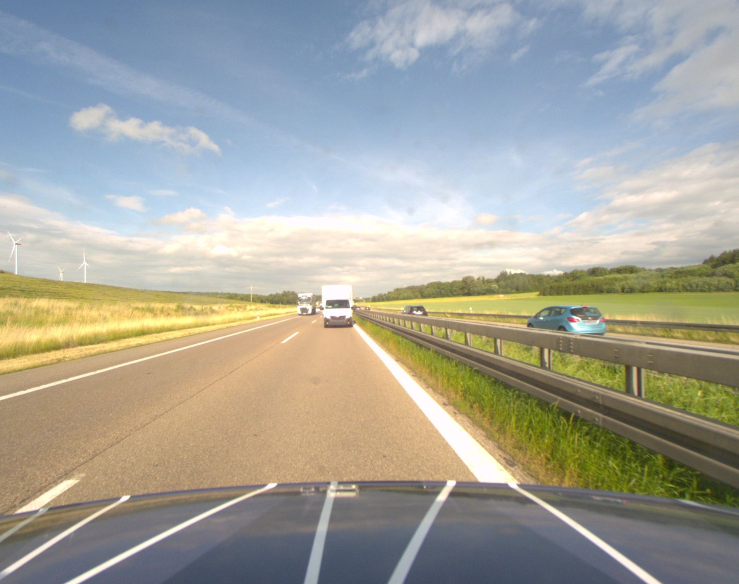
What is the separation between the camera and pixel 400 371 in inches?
343

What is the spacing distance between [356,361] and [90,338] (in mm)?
14890

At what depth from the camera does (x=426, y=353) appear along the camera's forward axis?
9340 millimetres

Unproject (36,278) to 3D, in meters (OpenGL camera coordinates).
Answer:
(-73.80, 3.12, -69.45)

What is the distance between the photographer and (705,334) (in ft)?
56.0

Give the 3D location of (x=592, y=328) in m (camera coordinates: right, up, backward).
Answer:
(8.89, -1.52, -15.04)

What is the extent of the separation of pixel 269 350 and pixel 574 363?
11.0 m

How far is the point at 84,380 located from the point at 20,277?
275 feet

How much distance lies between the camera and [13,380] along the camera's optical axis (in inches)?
322

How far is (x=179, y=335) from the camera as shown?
67.7 ft

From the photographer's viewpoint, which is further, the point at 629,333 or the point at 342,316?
the point at 342,316

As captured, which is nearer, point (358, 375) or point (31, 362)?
point (358, 375)

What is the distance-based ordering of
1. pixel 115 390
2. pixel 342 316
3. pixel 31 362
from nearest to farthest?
1. pixel 115 390
2. pixel 31 362
3. pixel 342 316

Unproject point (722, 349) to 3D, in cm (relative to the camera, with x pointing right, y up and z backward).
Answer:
(1270, -214, -1399)

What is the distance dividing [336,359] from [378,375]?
2.77 meters

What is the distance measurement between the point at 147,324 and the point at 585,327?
24880mm

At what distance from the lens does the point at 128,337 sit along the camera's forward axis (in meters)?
18.9

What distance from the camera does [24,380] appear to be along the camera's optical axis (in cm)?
807

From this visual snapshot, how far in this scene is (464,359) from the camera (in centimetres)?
617

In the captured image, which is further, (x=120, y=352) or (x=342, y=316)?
(x=342, y=316)

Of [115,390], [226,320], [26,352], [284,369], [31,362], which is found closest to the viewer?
[115,390]

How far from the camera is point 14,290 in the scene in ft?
141

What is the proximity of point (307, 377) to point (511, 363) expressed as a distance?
4.31 metres
